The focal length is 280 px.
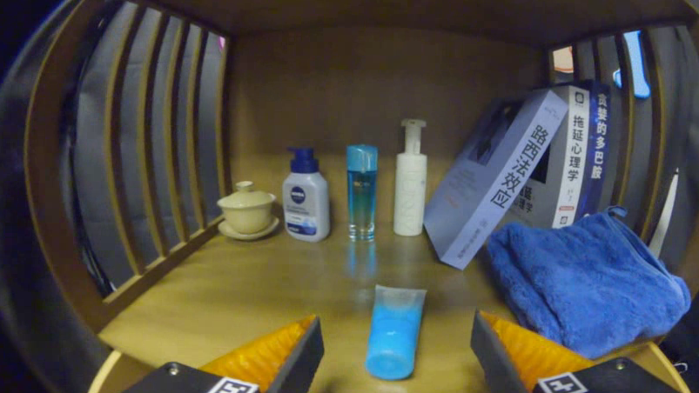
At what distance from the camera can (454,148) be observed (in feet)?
1.37

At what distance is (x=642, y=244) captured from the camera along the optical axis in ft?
0.51

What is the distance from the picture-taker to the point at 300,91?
41.5 centimetres

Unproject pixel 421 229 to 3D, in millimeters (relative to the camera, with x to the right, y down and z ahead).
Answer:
(104, 54, 400)

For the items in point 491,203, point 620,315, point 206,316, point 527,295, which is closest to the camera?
point 620,315

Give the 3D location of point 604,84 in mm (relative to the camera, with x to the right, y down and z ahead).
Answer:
(286, -163, 207)

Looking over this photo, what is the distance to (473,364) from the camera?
15.0 centimetres

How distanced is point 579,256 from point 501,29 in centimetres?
38.2

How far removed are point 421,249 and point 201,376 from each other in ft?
1.03

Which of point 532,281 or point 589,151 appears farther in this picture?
point 589,151

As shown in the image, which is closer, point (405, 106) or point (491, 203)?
point (491, 203)

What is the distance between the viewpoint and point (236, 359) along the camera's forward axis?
0.09m

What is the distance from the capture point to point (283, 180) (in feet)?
1.50

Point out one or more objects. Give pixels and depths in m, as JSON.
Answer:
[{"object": "blue pump", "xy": [305, 195], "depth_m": 0.360}, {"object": "countertop", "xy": [245, 293], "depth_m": 0.254}]

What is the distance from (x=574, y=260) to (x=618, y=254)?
0.204ft

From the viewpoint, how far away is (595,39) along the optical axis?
206 mm

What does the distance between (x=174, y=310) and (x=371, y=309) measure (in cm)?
19.1

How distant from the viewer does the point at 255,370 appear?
8.6 centimetres
